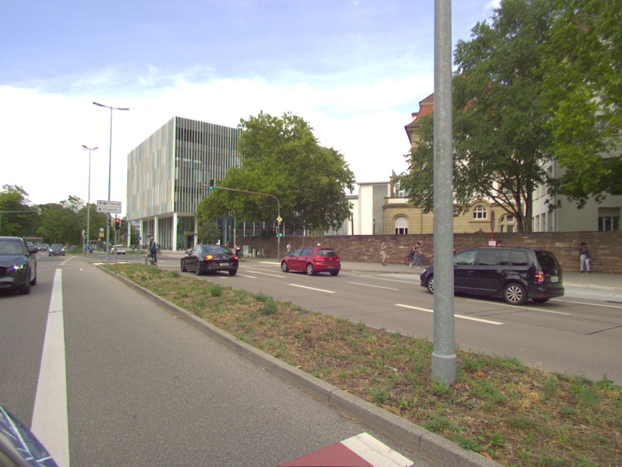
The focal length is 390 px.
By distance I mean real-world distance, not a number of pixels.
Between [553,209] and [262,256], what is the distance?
28.5m

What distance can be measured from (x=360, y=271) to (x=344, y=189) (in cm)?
1800

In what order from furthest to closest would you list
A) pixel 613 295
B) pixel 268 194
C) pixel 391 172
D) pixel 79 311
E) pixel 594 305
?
1. pixel 391 172
2. pixel 268 194
3. pixel 613 295
4. pixel 594 305
5. pixel 79 311

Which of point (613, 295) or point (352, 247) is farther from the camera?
point (352, 247)

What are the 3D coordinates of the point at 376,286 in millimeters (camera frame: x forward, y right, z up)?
(15756, 2696, -2087)

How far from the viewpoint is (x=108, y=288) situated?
41.2 ft

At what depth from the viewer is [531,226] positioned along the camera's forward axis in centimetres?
3792

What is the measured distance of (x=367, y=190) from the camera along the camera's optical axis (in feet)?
238

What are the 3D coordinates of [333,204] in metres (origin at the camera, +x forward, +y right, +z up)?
(46.10, 2.73, 3.41)

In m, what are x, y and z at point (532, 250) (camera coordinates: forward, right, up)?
(10.66, 6.18, -0.44)

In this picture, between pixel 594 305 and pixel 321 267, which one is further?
pixel 321 267

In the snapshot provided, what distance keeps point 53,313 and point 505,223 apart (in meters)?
43.1

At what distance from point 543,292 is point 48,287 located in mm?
15348

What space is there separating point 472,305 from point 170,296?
807 centimetres

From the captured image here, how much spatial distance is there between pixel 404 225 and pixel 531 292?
118 ft

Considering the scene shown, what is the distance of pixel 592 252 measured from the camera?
20473 mm

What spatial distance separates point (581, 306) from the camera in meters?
10.8

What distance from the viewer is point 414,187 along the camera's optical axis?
966 inches

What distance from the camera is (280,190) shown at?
36.2 meters

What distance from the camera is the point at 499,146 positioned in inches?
777

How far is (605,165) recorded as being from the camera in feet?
62.3

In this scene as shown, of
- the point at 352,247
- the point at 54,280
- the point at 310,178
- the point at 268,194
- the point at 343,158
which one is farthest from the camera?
the point at 343,158

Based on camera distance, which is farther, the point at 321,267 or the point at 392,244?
the point at 392,244
